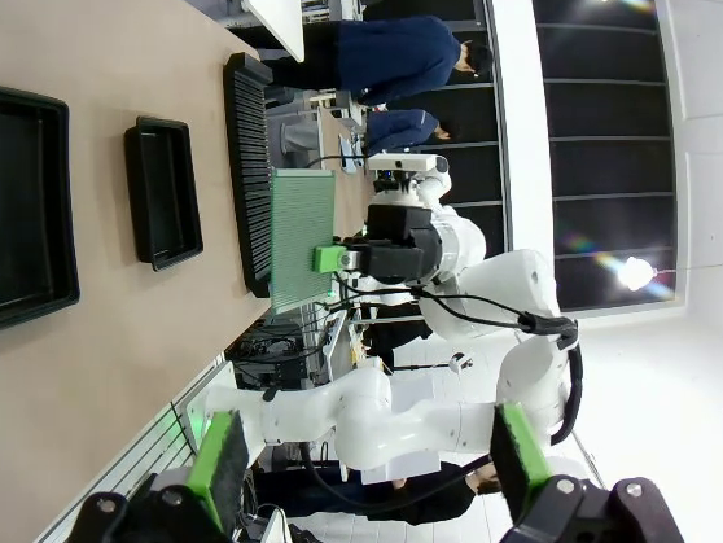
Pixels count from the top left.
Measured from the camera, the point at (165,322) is 60 centimetres away.
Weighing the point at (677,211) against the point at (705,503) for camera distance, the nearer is the point at (705,503).
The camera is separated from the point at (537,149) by 493 centimetres.
